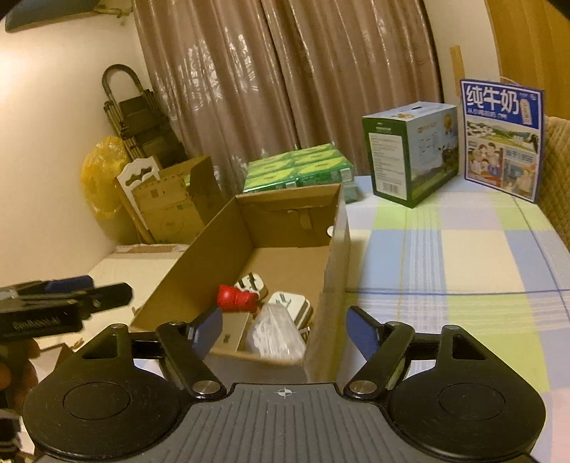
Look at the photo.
Prompt: Tell which is farther away: the surface at (x=275, y=86) or the floss case at (x=274, y=335).
(A) the floss case at (x=274, y=335) (B) the surface at (x=275, y=86)
Response: B

Prompt: What's the depth to the surface at (x=219, y=114)?
(A) 253.8cm (B) 161.2cm
Response: B

Prompt: What's the distance from my viewpoint to the surface at (x=311, y=284)?
(A) 45.1cm (B) 91.7cm (C) 186.4cm
Response: A

Prompt: Report the depth value at the surface at (x=481, y=195).
(A) 112.0cm (B) 52.6cm
Response: B

Prompt: Give the depth of the surface at (x=74, y=166) relative to the camera.
(A) 85.8cm (B) 168.2cm (C) 120.1cm (D) 235.5cm
Response: C

Prompt: Is the surface at (x=322, y=235) in front of the surface at (x=79, y=101), as seen from the camera?
(A) Yes (B) No
Response: A

